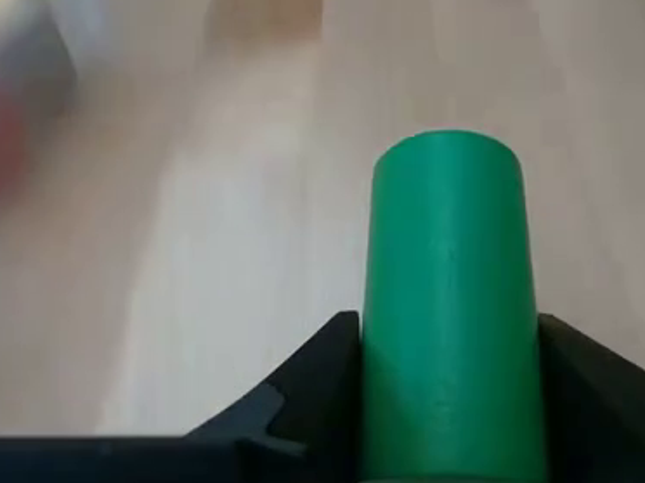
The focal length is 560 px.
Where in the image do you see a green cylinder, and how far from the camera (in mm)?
(448, 336), 83 millimeters

